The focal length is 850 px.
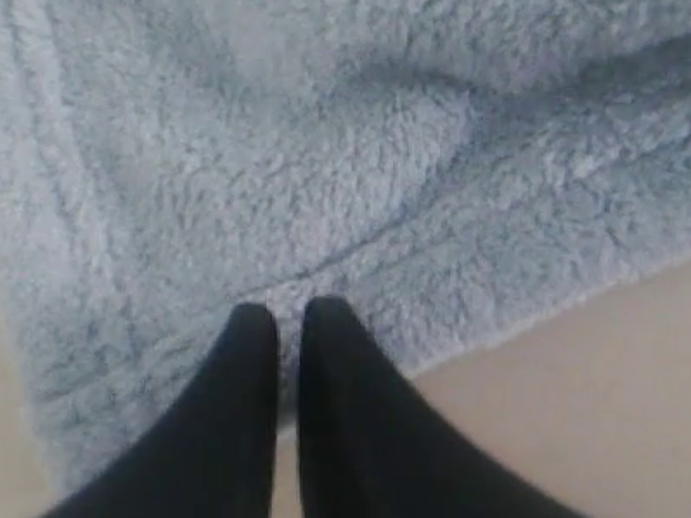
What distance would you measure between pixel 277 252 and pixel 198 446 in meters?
0.053

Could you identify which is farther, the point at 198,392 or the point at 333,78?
the point at 333,78

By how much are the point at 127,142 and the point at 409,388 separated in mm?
66

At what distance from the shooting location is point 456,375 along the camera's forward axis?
136 mm

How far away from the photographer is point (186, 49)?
0.133 m

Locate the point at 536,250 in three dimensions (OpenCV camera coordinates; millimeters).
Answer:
(27, -1, 124)

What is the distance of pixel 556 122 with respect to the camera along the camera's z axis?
0.404 ft

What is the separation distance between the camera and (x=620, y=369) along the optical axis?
5.30 inches

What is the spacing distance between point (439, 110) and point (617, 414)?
0.174 ft

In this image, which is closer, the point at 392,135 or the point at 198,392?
the point at 198,392

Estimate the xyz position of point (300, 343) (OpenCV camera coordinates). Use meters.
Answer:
(-0.006, 0.011, 0.113)

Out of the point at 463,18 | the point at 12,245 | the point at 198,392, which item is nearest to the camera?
the point at 198,392

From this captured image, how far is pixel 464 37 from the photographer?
0.385ft

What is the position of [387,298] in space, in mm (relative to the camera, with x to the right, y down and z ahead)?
(6, 6, 127)

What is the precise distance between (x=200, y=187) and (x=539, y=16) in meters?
0.056

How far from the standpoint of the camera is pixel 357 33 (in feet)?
0.398

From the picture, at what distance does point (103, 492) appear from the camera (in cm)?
7.1

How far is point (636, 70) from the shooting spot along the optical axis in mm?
120

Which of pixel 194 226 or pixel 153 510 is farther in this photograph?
pixel 194 226

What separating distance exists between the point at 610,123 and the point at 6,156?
0.094m

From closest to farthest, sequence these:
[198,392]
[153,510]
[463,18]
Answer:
[153,510] < [198,392] < [463,18]

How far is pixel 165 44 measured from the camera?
13.4 centimetres

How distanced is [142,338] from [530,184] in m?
0.063
